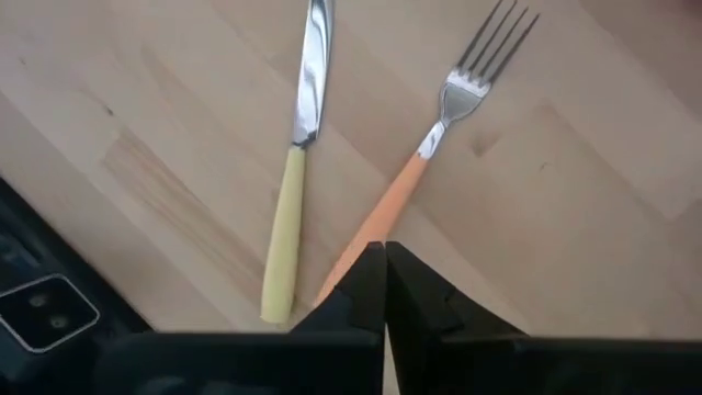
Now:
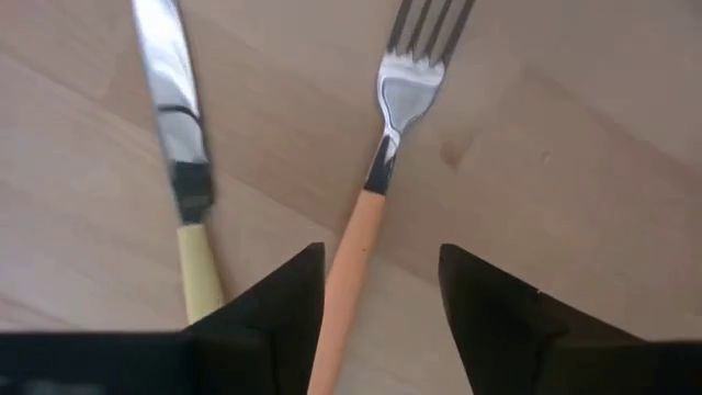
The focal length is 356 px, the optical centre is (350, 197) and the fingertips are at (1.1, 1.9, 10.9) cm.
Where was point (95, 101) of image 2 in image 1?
[265, 60]
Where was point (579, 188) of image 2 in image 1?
[564, 193]
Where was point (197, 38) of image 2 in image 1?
[337, 36]
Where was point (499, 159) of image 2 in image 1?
[512, 159]
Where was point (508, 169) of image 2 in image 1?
[516, 167]
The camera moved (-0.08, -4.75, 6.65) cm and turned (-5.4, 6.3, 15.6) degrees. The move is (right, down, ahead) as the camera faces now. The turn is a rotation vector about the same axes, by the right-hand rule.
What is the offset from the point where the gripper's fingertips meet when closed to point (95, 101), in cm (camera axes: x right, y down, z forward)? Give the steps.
Same point in image 1: (265, 60)
Lens distortion: small
Corrected for the turn = (265, 60) rotated by (5.4, -6.3, -15.6) degrees = (177, 50)
Parallax in x = 177 - 95 = 82 px
Pixels from centre = 177 - 350 = -173 px
Depth = (focal length * move right - pixels from centre * move ahead) / parallax = (356 * (-0.08) - (-173) * 6.65) / 82 = (-28.48 - (-1150.45)) / 82 = 1121.97 / 82 = 13.7 cm
Right of the camera = (x - centre x) * depth / focal length = (95 - 350) * 13.7 / 356 = -9.8 cm
Down from the camera = (y - centre y) * depth / focal length = (101 - 197) * 13.7 / 356 = -3.7 cm
Offset = (right, down, depth) - fingertips = (-9.8, -3.7, 13.7) - (1.1, 1.9, 10.9) = (-10.9, -5.6, 2.8) cm
Between the fingers? no
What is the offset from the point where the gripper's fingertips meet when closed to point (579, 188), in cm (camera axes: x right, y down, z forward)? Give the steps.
Same point in image 1: (564, 193)
Lens distortion: small
Corrected for the turn = (564, 193) rotated by (5.4, -6.3, -15.6) degrees = (504, 111)
Parallax in y = 111 - 188 = -77 px
Pixels from centre = 111 - 197 = -86 px
Depth = (focal length * move down - pixels from centre * move ahead) / parallax = (356 * (-4.75) - (-86) * 6.65) / (-77) = (-1691 - (-571.9)) / (-77) = -1119.1 / (-77) = 14.5 cm
Right of the camera = (x - centre x) * depth / focal length = (579 - 350) * 14.5 / 356 = 9.3 cm
Down from the camera = (y - centre y) * depth / focal length = (188 - 197) * 14.5 / 356 = -0.4 cm
Offset = (right, down, depth) - fingertips = (9.3, -0.4, 14.5) - (1.1, 1.9, 10.9) = (8.2, -2.3, 3.6) cm
Between the fingers? no
